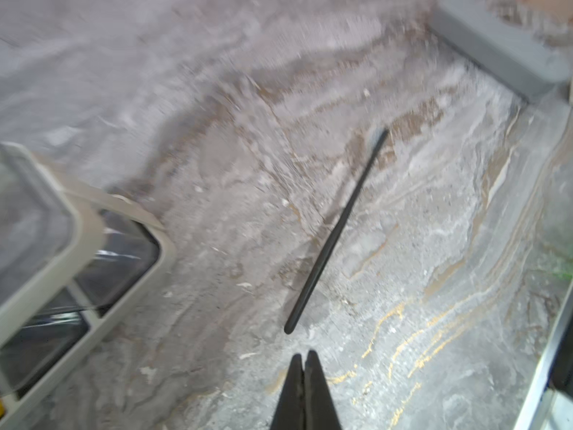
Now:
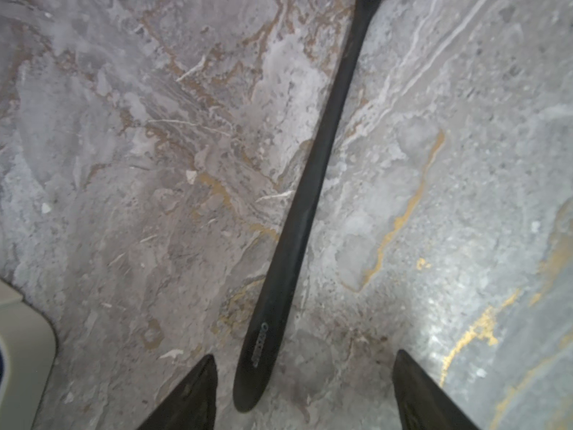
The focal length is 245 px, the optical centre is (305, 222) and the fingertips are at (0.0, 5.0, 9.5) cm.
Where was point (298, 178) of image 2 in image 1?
[336, 221]
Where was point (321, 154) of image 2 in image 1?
[346, 213]
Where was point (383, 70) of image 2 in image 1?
[380, 191]
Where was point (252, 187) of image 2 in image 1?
[313, 217]
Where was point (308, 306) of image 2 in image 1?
[324, 279]
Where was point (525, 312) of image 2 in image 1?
[415, 306]
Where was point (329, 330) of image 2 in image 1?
[330, 293]
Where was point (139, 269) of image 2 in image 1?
[241, 236]
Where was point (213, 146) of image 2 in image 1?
[300, 194]
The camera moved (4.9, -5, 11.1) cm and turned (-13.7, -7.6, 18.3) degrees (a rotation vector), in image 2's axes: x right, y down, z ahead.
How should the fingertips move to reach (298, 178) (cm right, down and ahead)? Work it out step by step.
Same point in image 1: (336, 221)
Lens distortion: small
Without the rotation = (336, 221) rotated by (13.7, 7.6, -18.3) degrees = (359, 145)
Disparity in x = 359 − 298 = 61 px
Pixels from centre = 359 − 305 = 54 px
Depth = (focal length × move right − pixels from centre × move ahead) / disparity = (245 × 4.9 − 54 × 11.1) / 61 = (1200.5 − 599.4) / 61 = 601.1 / 61 = 9.9 cm
Right of the camera = (x − centre x) × depth / focal length = (298 − 305) × 9.9 / 245 = -0.3 cm
Down from the camera = (y − centre y) × depth / focal length = (178 − 222) × 9.9 / 245 = -1.8 cm
Offset = (right, down, depth) − fingertips = (-0.3, -1.8, 9.9) − (0.0, 5.0, 9.5) = (-0.3, -6.8, 0.4) cm
Between the fingers? no
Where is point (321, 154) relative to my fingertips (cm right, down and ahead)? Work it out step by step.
Same point in image 1: (346, 213)
Lens distortion: small
Without the rotation = (346, 213) rotated by (13.7, 7.6, -18.3) degrees = (368, 133)
Disparity in x = 368 − 321 = 47 px
Pixels from centre = 368 − 305 = 63 px
Depth = (focal length × move right − pixels from centre × move ahead) / disparity = (245 × 4.9 − 63 × 11.1) / 47 = (1200.5 − 699.3) / 47 = 501.2 / 47 = 10.7 cm
Right of the camera ≈ 0.7 cm
Down from the camera ≈ -2.8 cm
Offset = (right, down, depth) − fingertips = (0.7, -2.8, 10.7) − (0.0, 5.0, 9.5) = (0.7, -7.8, 1.2) cm
Between the fingers? no
